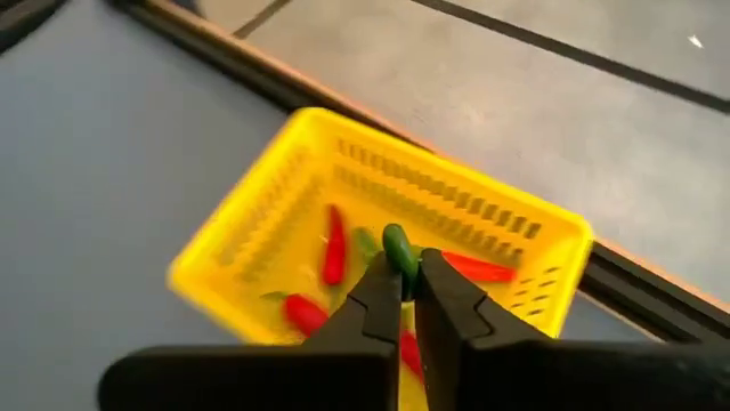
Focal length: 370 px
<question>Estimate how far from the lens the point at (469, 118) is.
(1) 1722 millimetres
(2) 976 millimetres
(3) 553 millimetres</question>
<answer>2</answer>
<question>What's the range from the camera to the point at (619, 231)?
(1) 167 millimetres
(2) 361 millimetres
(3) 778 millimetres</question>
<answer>3</answer>
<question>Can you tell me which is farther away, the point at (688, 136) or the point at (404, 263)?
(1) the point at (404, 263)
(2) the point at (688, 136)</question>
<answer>2</answer>
